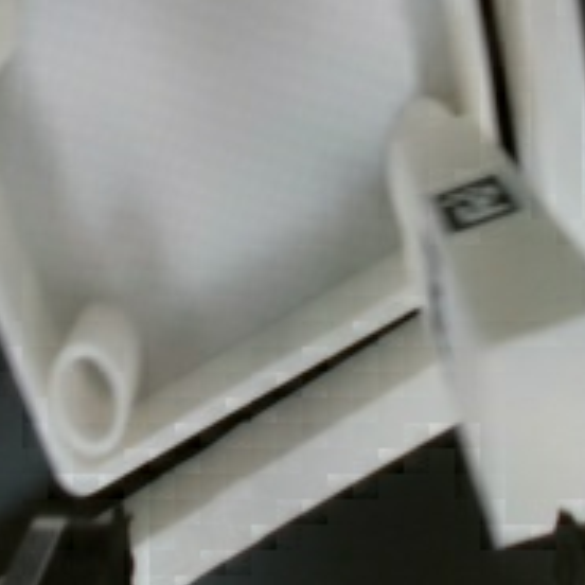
[request] I need the actual distance from the spot at 27,217 to the spot at 399,510, not the on-screen one.
1) 319 millimeters
2) 504 millimeters
3) 202 millimeters
4) 128 millimeters
[reply] 3) 202 millimeters
[request] What depth does the camera see the spot at 567,33 at?
1) 94 millimeters
2) 381 millimeters
3) 770 millimeters
4) 189 millimeters
[reply] 4) 189 millimeters
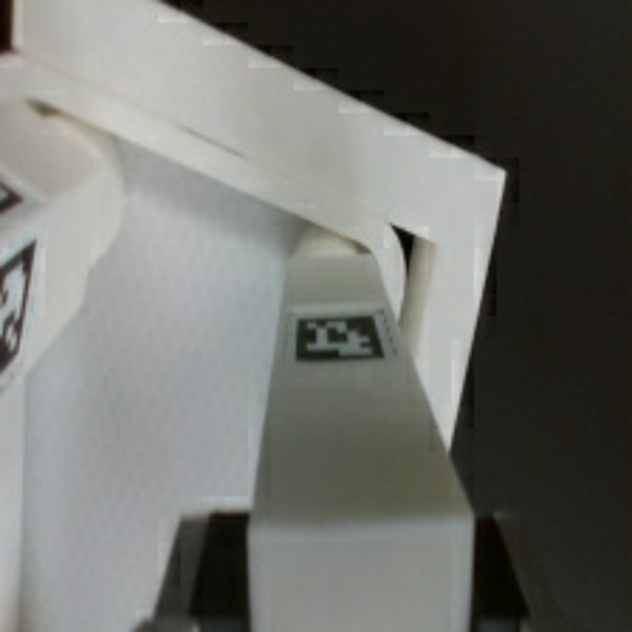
[request] I need the actual distance from the spot at 554,196 to the spot at 49,252, not the on-screen one.
1) 191 millimeters
2) 88 millimeters
[reply] 1) 191 millimeters
[request] What depth does the camera see the spot at 49,252 at?
1) 254 millimeters
2) 124 millimeters
[reply] 2) 124 millimeters
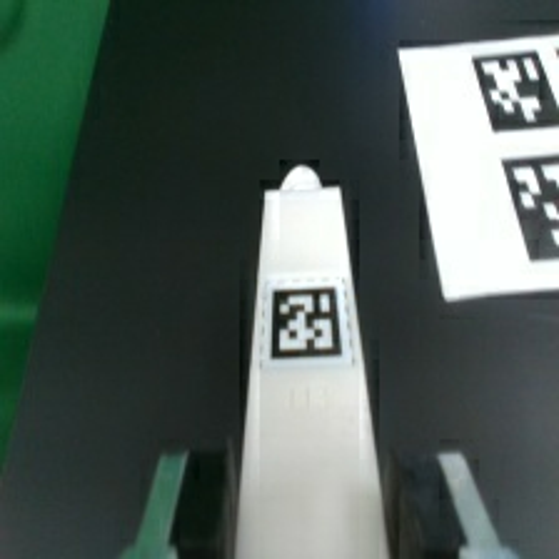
[request] I need the actual distance from the spot at 220,365 to the spot at 403,188, not the on-screen one.
1) 266 millimeters
2) 131 millimeters
[reply] 2) 131 millimeters
[request] What depth does the camera see the spot at 460,160 at?
1) 257 millimeters
2) 684 millimeters
3) 419 millimeters
[reply] 1) 257 millimeters
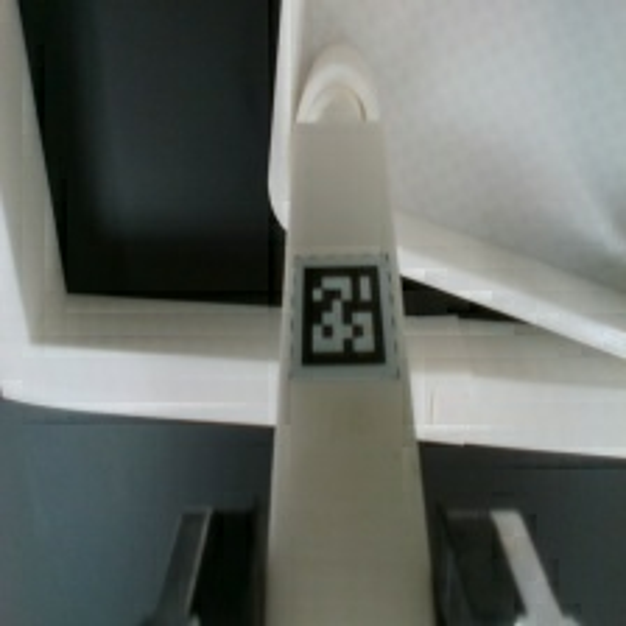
[request] I need the actual distance from the spot at 96,88 to the spot at 403,62, not the on-screen one.
1) 60 millimeters
2) 91 millimeters
3) 138 millimeters
[reply] 3) 138 millimeters
[request] What depth does the camera see the spot at 129,127 at?
1) 77 millimeters
2) 126 millimeters
3) 338 millimeters
4) 206 millimeters
[reply] 4) 206 millimeters
